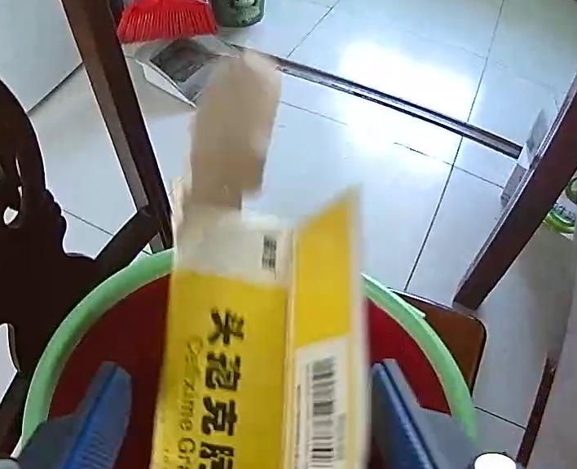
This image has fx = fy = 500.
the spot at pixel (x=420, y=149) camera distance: 51.6 in
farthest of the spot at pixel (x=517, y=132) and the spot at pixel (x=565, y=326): The spot at pixel (x=517, y=132)
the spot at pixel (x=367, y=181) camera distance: 48.6 in
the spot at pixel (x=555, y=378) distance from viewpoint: 8.6 in
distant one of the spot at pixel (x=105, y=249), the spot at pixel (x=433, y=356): The spot at pixel (x=105, y=249)
